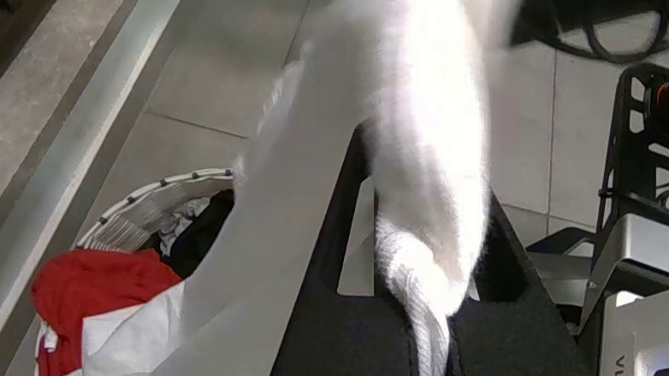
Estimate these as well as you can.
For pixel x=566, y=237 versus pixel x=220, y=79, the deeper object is pixel x=220, y=79.
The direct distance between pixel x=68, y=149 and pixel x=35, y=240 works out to 15.0 cm.
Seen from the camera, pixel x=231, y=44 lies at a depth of 120.0 cm.
